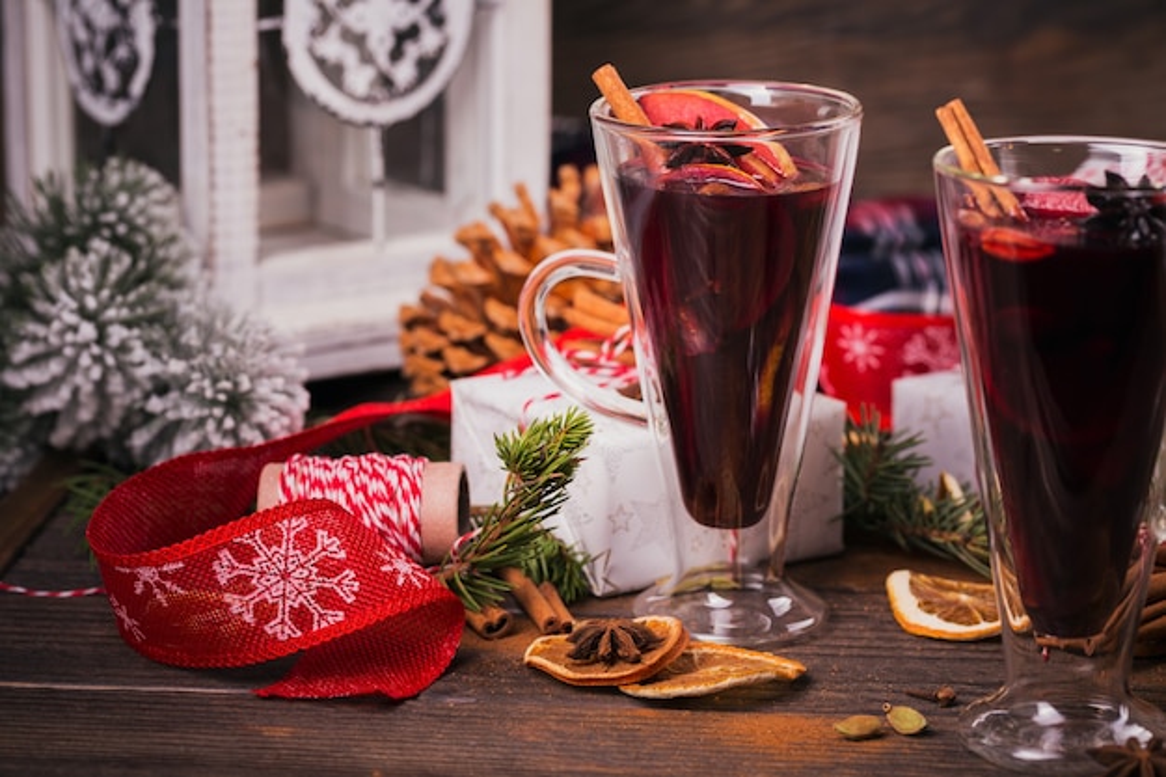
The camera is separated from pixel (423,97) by 36.1 inches.
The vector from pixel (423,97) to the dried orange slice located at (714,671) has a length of 12.1 inches.
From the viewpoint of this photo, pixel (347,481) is 29.4 inches away.
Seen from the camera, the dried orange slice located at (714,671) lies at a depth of 27.0 inches.
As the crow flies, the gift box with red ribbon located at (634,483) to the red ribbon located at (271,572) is 4.6 inches.
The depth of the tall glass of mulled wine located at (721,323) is 27.2 inches.
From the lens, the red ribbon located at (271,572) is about 27.4 inches away.
